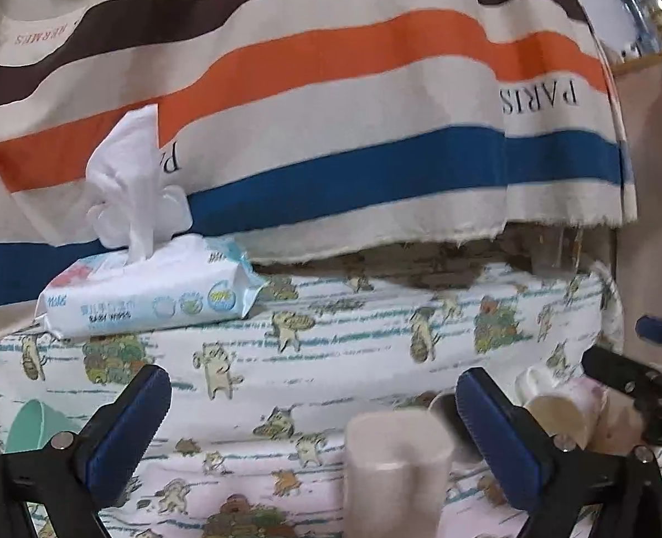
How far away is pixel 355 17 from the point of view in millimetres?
300

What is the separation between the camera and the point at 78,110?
0.798ft

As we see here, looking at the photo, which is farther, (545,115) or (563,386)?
(545,115)

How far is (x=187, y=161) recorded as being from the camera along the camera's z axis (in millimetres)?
319

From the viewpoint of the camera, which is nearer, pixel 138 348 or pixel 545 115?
pixel 138 348

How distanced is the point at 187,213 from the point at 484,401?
1.017 feet

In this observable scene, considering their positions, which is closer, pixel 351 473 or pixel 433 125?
pixel 351 473

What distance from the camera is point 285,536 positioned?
20.1 cm

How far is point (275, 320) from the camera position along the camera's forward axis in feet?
0.984

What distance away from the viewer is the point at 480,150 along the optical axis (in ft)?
0.965

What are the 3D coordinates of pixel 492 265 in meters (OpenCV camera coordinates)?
(0.241, -0.005, 0.468)

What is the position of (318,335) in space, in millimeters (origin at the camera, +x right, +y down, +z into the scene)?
(-11, 59, 301)

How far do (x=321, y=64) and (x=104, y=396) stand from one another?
0.397 meters

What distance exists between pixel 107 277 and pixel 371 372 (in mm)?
254

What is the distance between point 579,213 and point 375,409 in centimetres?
32.6

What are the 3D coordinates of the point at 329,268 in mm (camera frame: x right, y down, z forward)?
(-2, -1, 443)

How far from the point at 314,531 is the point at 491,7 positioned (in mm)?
640

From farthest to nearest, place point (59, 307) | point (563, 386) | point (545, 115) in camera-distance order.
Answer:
point (545, 115)
point (563, 386)
point (59, 307)

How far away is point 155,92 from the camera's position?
0.305 metres

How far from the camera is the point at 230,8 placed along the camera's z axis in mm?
292

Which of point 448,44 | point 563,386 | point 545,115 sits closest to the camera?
point 563,386

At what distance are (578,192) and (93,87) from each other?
21.53 inches

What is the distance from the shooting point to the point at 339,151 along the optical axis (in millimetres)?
333
